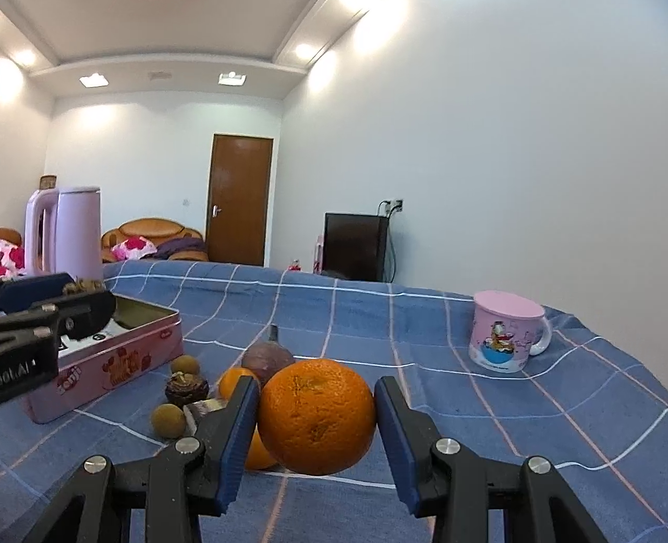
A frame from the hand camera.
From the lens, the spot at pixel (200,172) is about 4.03 m away.
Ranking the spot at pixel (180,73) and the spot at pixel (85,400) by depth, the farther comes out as the spot at pixel (180,73).
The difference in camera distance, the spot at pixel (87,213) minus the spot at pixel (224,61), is -2.60 m.
